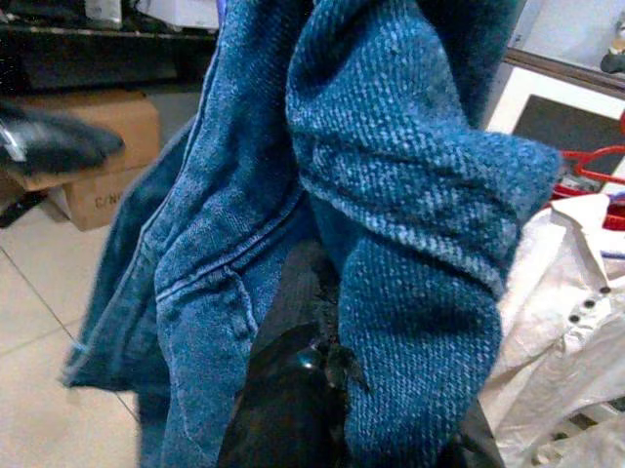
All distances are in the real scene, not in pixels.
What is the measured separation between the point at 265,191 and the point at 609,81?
1.015 m

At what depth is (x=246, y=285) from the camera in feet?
0.348

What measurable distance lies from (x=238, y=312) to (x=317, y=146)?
0.060m

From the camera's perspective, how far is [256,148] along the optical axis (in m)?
0.097

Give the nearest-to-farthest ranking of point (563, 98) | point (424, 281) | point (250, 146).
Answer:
point (424, 281) → point (250, 146) → point (563, 98)

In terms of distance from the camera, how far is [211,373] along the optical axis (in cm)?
10.6

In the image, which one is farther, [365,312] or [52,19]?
[52,19]

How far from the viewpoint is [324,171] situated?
0.204ft

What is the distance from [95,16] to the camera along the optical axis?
3.394ft

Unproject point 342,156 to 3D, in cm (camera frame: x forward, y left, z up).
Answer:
(6.0, -0.4, 1.1)

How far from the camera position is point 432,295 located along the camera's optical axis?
5.5 centimetres

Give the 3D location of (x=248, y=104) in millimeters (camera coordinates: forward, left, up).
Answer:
(89, 14, 28)

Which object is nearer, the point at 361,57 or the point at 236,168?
the point at 361,57

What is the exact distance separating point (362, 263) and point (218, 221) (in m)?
0.058

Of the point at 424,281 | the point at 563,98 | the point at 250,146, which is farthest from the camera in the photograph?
the point at 563,98

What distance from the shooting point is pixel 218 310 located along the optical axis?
0.107 m

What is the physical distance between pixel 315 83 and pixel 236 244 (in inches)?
2.14

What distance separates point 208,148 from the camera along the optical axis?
0.099 metres

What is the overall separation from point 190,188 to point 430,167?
0.072 m

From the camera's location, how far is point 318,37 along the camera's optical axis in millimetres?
61

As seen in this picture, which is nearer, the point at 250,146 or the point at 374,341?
the point at 374,341

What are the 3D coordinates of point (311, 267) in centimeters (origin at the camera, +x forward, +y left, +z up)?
(7.3, 0.0, -0.7)

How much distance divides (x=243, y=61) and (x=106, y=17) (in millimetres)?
1227
